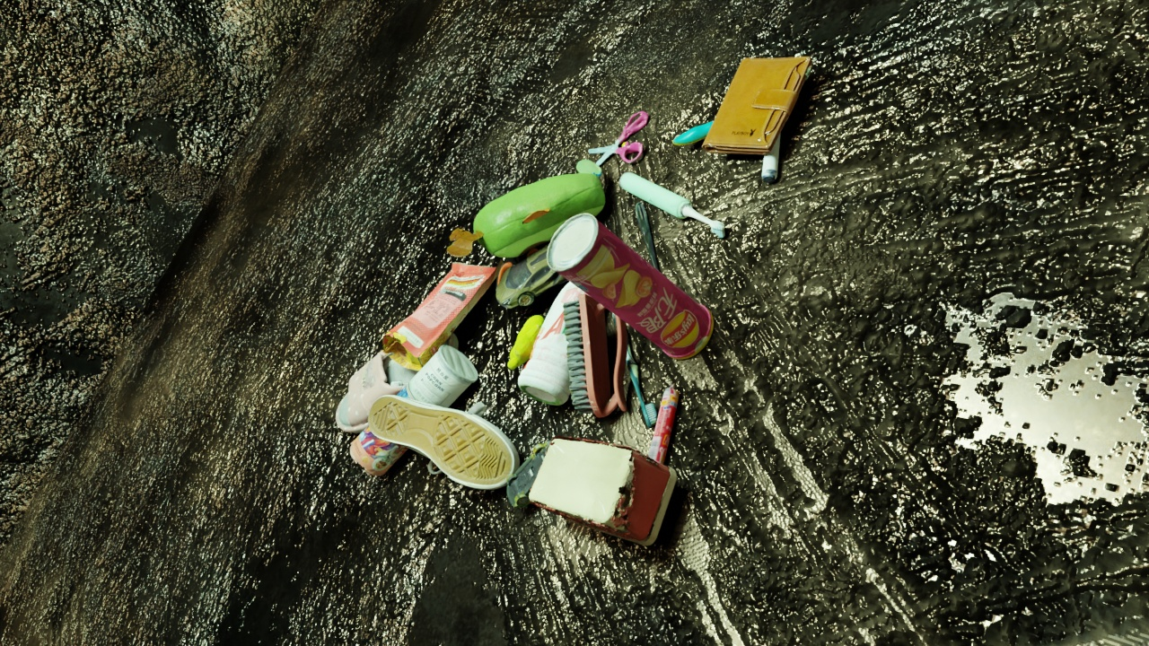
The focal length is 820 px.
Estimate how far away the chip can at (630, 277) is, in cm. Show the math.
Edges: (557, 230), (708, 343)
Actual size across the view ≈ 20.5 cm
Size in pixels = √((708 − 557)² + (343 − 230)²) = 189 px
Distance from the camera = focal length × actual size ÷ size in pixels = 820 × 20.5 ÷ 189 = 88.9 cm
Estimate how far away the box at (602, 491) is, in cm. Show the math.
Edges: (541, 461), (667, 509)
Actual size across the view ≈ 14.3 cm
Size in pixels = √((667 − 541)² + (509 − 461)²) = 135 px
Distance from the camera = focal length × actual size ÷ size in pixels = 820 × 14.3 ÷ 135 = 86.9 cm
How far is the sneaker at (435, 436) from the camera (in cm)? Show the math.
Edges: (377, 399), (512, 476)
Actual size across the view ≈ 20.8 cm
Size in pixels = √((512 − 377)² + (476 − 399)²) = 155 px
Distance from the camera = focal length × actual size ÷ size in pixels = 820 × 20.8 ÷ 155 = 110.0 cm
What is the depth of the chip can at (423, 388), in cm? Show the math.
Edges: (465, 355), (362, 467)
Actual size across the view ≈ 22.3 cm
Size in pixels = √((465 − 362)² + (467 − 355)²) = 152 px
Distance from the camera = focal length × actual size ÷ size in pixels = 820 × 22.3 ÷ 152 = 120.3 cm
